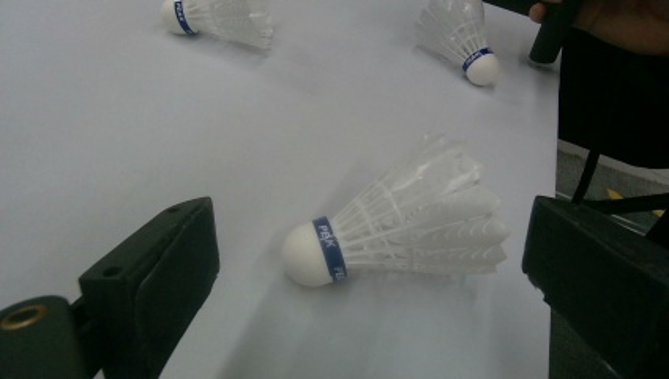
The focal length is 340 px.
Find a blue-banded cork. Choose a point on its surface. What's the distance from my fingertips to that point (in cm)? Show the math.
Where the fingertips would meet: pixel (364, 212), depth ≈ 11.4 cm
Blue-banded cork: pixel (310, 255), depth ≈ 13.0 cm
Ahead = object depth − fingertip depth = 13.0 − 11.4 = 1.6 cm
Right of the fingertips ≈ -1.9 cm
Down from the fingertips ≈ 1.7 cm
Total distance = √(ahead² + right² + down²) = √(1.6² + (-1.9)² + 1.7²) = 3.0 cm
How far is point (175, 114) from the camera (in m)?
0.205
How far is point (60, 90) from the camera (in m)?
0.205
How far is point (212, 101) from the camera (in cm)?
22.0
